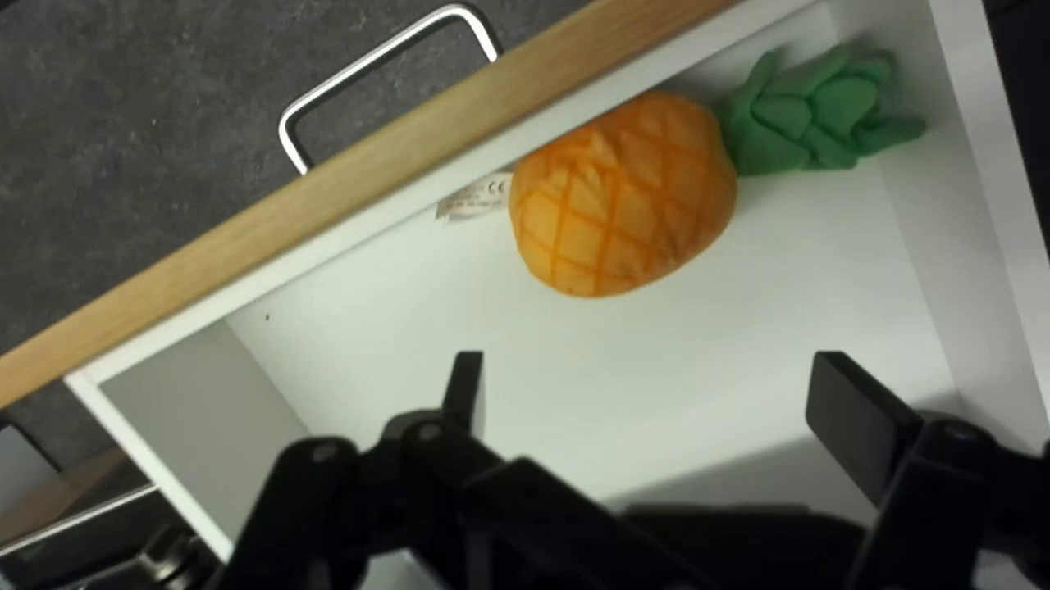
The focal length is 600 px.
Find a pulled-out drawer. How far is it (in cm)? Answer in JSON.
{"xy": [369, 335], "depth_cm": 36.6}
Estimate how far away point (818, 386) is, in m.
0.155
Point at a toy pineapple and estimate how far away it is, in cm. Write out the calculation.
Position in the image: (625, 197)
Edges: (521, 254), (889, 59)
Apparent span = √((889 − 521)² + (254 − 59)²) = 416 px
Physical span ≈ 15.8 cm
Distance from the camera = focal length × physical span / apparent span = 600 × 15.8 / 416 = 22.8 cm
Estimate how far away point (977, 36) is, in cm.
18.6
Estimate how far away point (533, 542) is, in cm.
8.2
